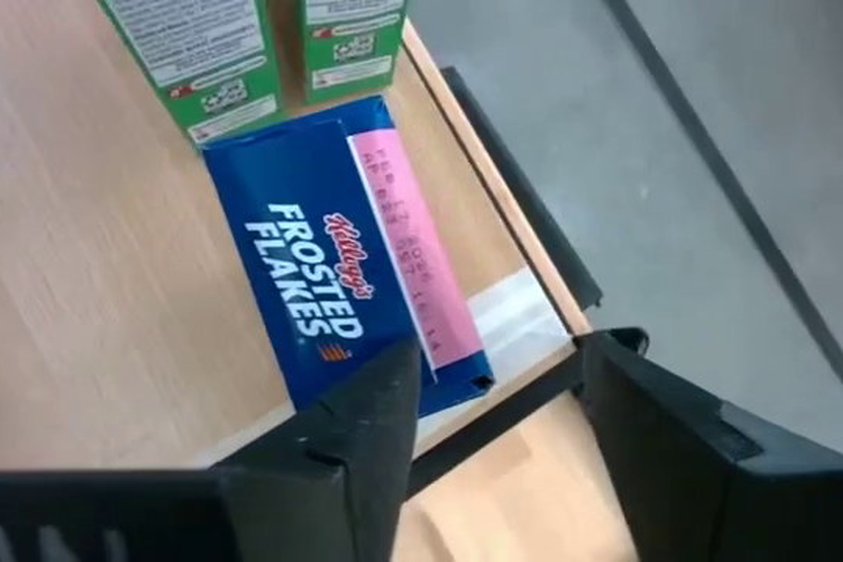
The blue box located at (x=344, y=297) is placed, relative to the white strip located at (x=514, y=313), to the left in this shot.
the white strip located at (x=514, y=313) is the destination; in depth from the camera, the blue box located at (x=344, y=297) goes farther
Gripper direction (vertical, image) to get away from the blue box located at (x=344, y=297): down.
